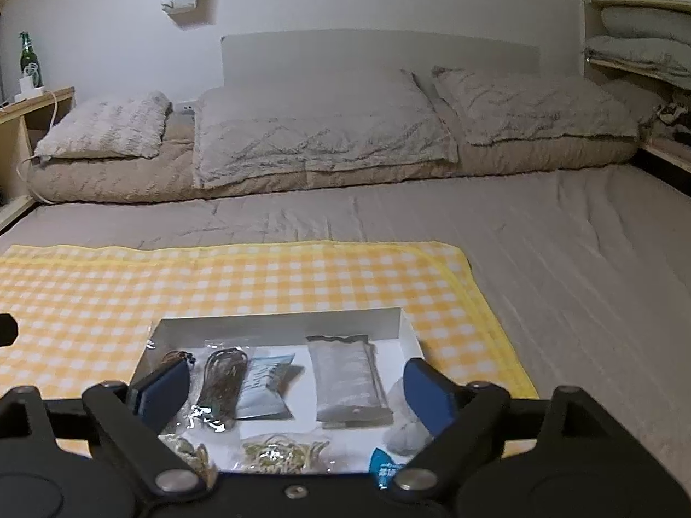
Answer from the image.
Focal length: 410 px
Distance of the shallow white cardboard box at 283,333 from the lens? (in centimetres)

Roughly 51.3 centimetres.

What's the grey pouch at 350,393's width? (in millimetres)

Roughly 69 millimetres.

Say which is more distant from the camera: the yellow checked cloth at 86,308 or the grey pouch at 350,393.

The yellow checked cloth.

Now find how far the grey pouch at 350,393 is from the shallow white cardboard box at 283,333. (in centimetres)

Roughly 13.5 centimetres.

